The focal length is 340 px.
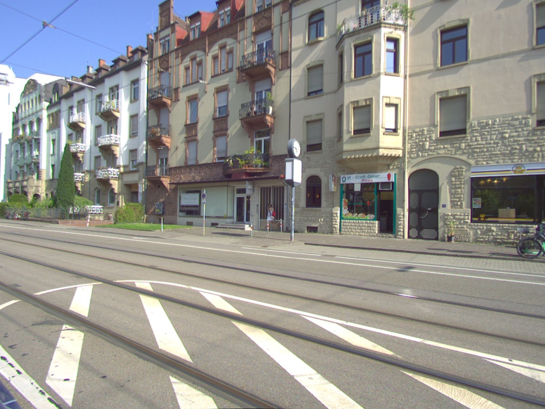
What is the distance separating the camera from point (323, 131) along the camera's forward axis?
21.3 m

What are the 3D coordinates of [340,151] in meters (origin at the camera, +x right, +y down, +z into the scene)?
(3.86, -2.94, 19.75)

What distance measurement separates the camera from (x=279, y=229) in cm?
2347

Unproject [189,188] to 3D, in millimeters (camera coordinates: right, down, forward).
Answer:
(-6984, -1260, 28321)

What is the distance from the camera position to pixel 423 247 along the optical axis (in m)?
15.1

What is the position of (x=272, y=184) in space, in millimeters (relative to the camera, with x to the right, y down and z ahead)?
(-8, -1302, 23441)

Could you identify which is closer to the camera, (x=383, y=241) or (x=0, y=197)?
(x=383, y=241)

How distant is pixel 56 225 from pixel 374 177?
91.5 ft

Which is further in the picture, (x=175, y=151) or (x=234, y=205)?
(x=175, y=151)

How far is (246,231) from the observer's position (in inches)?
932

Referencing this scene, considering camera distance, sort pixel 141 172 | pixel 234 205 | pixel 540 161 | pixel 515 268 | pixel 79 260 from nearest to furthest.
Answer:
pixel 79 260, pixel 515 268, pixel 540 161, pixel 234 205, pixel 141 172

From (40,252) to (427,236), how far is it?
1723cm

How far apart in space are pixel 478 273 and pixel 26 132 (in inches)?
2391

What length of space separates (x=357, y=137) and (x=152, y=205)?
2062cm

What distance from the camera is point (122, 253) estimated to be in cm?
1137

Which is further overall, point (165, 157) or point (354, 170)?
point (165, 157)

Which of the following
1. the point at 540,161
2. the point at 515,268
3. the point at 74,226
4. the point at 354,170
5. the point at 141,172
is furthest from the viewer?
the point at 141,172

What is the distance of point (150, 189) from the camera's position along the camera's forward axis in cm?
3176

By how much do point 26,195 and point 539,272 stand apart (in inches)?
2353

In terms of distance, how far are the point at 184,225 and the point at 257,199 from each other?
8.04 metres

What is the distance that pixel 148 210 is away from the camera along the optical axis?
31.8 metres

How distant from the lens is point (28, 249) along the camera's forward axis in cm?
1184

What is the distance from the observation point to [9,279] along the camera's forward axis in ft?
21.7
